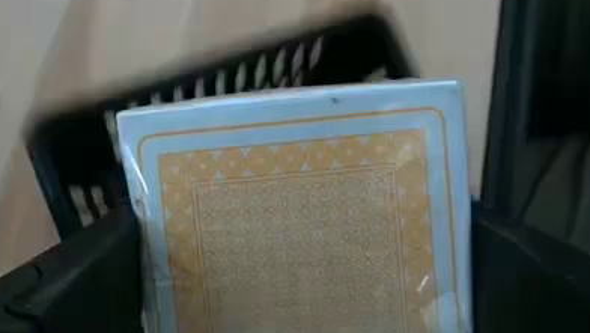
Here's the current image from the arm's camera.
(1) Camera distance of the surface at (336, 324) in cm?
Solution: Approx. 9.3 centimetres
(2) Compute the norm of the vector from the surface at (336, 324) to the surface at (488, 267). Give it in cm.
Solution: Approx. 2.9 centimetres
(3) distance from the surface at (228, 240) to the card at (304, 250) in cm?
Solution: Approx. 1.4 centimetres
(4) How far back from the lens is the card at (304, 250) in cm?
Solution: Approx. 9.1 centimetres
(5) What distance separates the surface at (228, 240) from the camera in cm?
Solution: Approx. 8.9 centimetres
